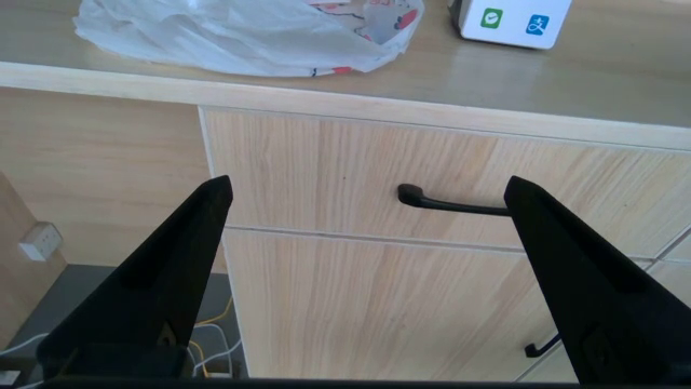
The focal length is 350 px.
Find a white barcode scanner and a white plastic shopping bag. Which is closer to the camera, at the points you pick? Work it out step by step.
White barcode scanner: pixel (513, 19), depth ≈ 33.3 cm
White plastic shopping bag: pixel (248, 37), depth ≈ 22.3 cm
Depths: 22.3 < 33.3
Closer: white plastic shopping bag
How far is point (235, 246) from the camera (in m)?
0.367
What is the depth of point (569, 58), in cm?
31.6
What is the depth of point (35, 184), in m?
0.922
